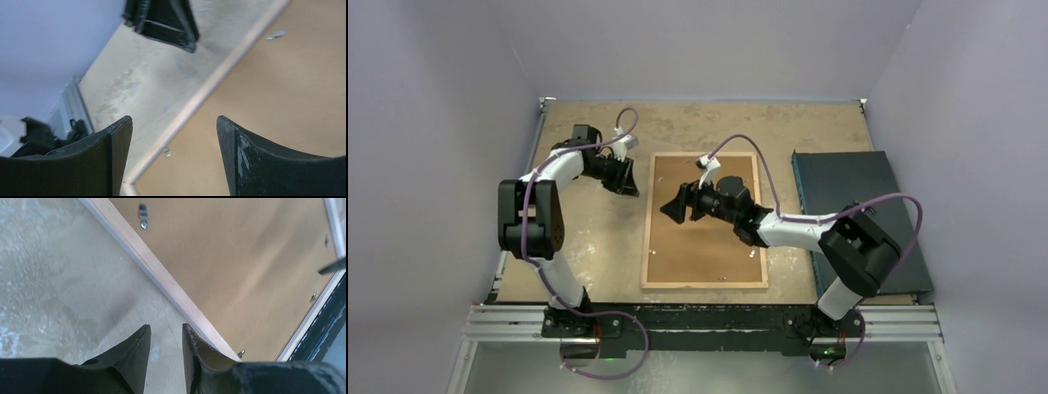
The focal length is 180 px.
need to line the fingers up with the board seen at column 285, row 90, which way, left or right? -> Right.
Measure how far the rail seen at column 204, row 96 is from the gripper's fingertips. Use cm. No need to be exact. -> Roughly 14 cm.
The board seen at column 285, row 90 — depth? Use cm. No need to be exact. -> Roughly 22 cm.
